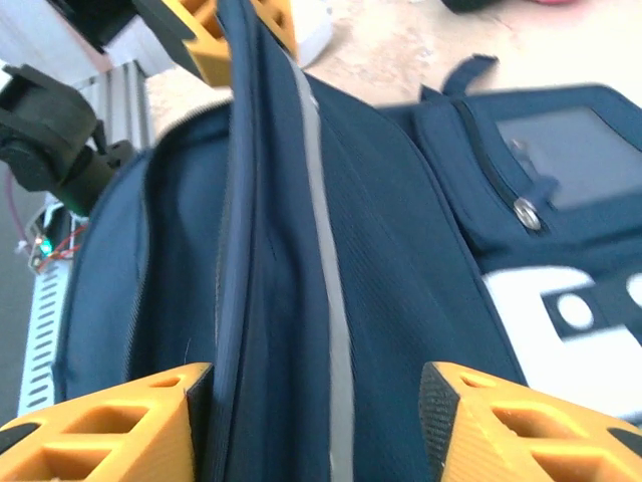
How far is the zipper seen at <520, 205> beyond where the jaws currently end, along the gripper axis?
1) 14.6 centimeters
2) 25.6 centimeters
1) 14.6 centimeters
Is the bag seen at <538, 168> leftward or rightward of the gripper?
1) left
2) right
2) right
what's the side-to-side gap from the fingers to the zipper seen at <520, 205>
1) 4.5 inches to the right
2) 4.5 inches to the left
1) 4.5 inches to the right
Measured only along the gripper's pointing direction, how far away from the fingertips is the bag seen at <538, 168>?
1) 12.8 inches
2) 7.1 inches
2) 7.1 inches
